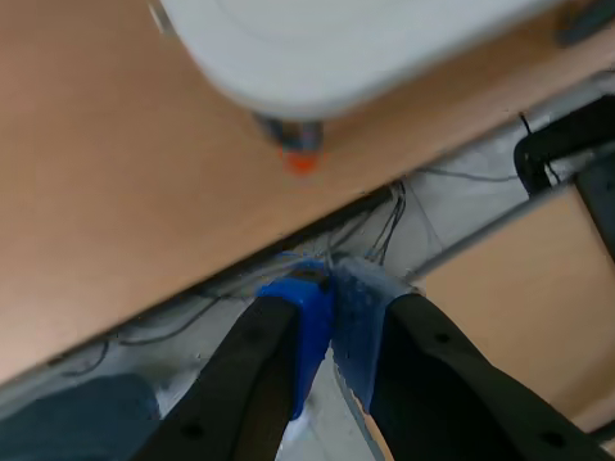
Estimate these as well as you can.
The spot at pixel 529,167 and the spot at pixel 265,324: which is further from the camera? Tell me briefly. The spot at pixel 529,167 sits farther back.
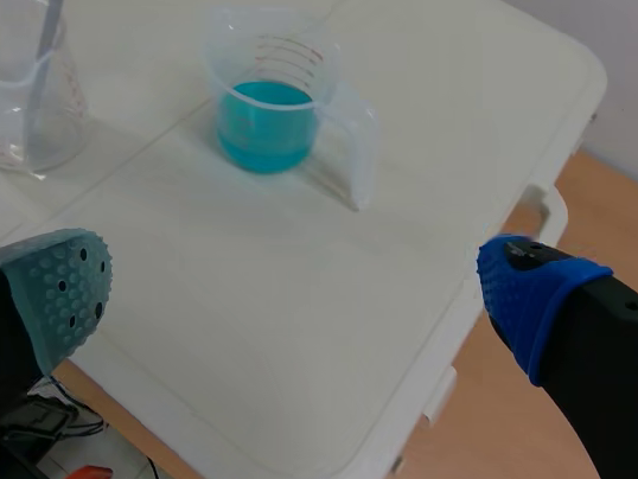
The spot at pixel 224,170 and the spot at pixel 408,5: which is further from the camera? Tell me briefly. The spot at pixel 408,5 sits farther back.
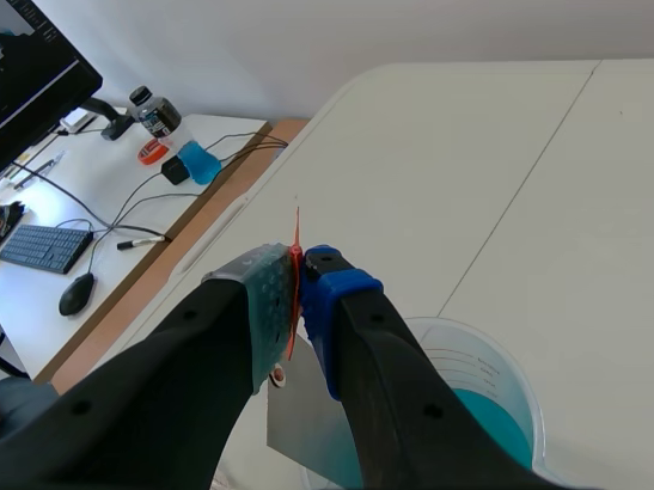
The spot at pixel 414,202 and the spot at pixel 23,63: which is further from the camera? Tell me briefly. The spot at pixel 23,63 sits farther back.
